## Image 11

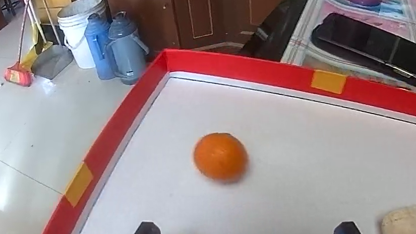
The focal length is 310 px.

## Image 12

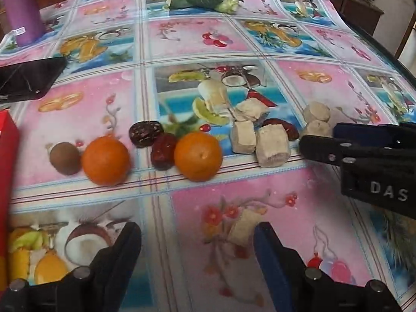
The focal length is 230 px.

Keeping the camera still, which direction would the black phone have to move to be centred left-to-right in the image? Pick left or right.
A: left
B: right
B
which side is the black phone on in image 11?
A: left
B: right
B
